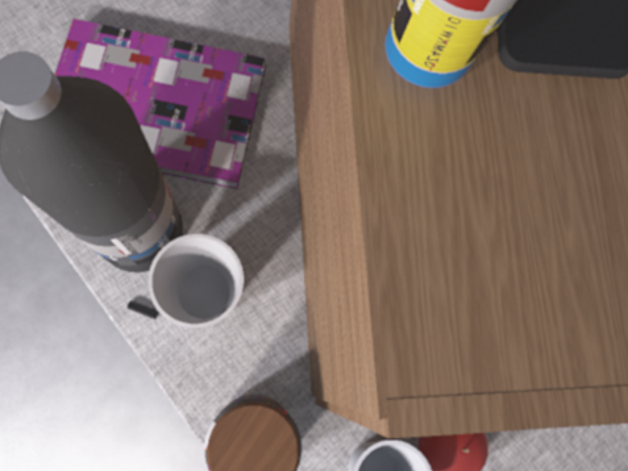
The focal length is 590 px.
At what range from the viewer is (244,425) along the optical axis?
0.432 metres

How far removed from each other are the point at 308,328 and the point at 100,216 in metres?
0.248

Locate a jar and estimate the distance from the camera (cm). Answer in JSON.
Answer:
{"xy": [253, 447], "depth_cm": 42.9}

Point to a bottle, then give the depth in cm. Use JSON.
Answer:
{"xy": [83, 161], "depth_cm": 33.2}

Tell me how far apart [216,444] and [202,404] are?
5.20 inches

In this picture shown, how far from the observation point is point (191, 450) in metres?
1.184

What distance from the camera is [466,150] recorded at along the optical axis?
0.291 meters

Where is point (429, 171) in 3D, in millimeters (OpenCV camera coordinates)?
(56, -31, 287)

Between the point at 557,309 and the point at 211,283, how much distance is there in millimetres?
368

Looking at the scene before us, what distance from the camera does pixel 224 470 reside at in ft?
1.388

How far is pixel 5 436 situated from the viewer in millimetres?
1155

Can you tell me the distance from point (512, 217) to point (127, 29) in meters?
0.488

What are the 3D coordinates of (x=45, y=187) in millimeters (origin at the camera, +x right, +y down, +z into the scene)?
(-158, -28, 339)

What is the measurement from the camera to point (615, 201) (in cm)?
29.2

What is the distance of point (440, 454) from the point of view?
51.5 cm

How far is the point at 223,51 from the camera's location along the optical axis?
618 mm
